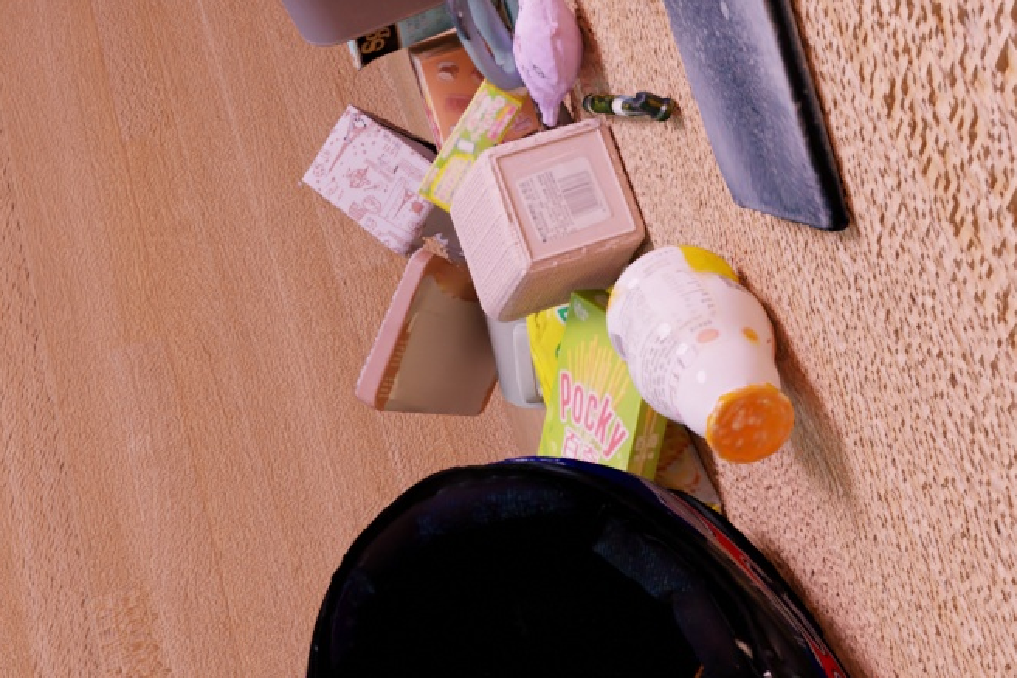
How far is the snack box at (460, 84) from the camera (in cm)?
112.2
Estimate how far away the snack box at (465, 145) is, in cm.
95.9
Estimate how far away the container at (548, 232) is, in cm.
84.3
